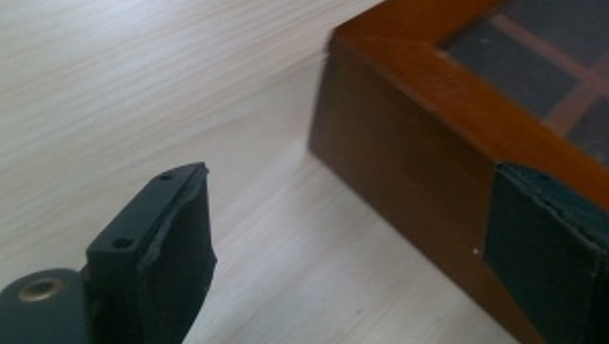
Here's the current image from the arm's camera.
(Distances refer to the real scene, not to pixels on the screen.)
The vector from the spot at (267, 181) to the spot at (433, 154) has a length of 6.6cm.
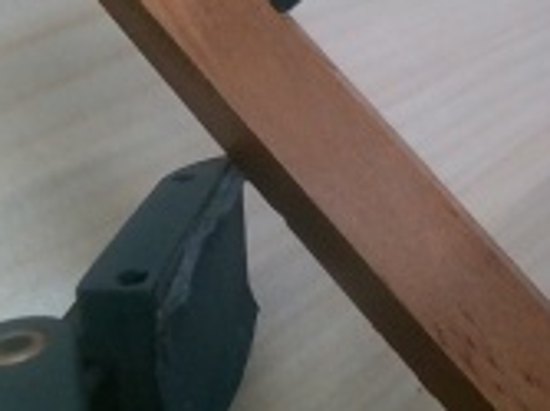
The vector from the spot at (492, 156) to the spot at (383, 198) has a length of 10.1cm.
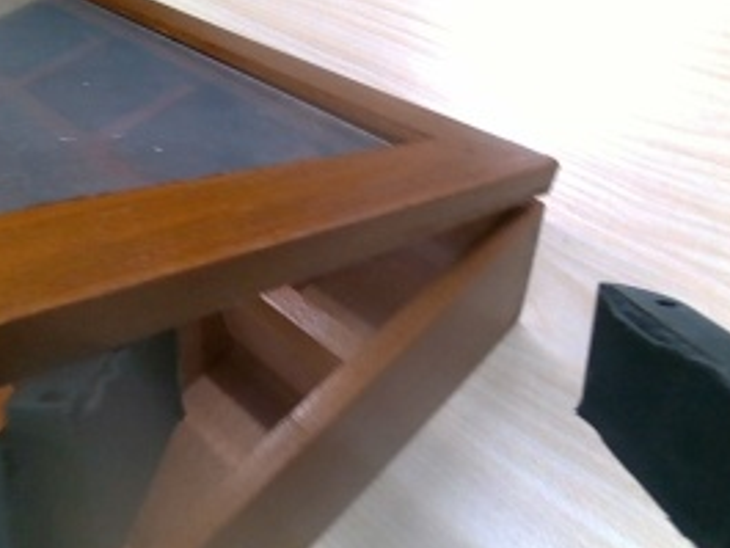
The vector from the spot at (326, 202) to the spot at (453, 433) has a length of 10.3cm.
